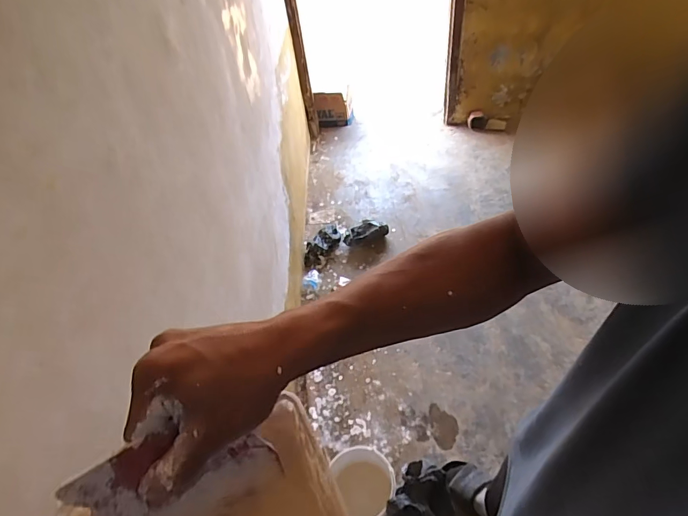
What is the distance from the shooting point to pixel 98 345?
1.506 ft

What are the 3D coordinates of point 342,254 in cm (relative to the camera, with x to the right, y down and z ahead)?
(-0.4, -2.1, 184.5)

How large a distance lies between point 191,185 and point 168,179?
0.267 feet

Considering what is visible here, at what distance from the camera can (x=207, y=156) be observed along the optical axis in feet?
2.710

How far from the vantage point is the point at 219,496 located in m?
0.313

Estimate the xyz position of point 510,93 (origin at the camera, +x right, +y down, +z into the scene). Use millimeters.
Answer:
(930, -922, 2269)

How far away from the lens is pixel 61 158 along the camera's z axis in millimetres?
428

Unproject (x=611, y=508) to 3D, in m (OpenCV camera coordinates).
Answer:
(0.174, 0.162, 0.278)

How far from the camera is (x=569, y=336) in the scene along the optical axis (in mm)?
1434

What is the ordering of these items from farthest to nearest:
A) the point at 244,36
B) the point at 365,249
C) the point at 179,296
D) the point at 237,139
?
the point at 365,249, the point at 244,36, the point at 237,139, the point at 179,296

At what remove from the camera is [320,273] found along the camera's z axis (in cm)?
172.7

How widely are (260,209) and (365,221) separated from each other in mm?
820

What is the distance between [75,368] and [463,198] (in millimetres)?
1855

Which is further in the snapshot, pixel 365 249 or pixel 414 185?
pixel 414 185

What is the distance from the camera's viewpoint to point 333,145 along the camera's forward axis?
2388mm

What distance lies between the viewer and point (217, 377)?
262 millimetres

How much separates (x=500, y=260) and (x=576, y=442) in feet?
0.478

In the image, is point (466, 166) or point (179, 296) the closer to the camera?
point (179, 296)

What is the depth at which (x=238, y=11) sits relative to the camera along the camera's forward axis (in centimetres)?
107.4

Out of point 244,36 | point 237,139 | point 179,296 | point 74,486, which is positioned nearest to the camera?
point 74,486

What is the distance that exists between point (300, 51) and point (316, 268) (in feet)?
3.412

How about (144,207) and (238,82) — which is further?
(238,82)

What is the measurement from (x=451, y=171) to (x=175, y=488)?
208.2 cm
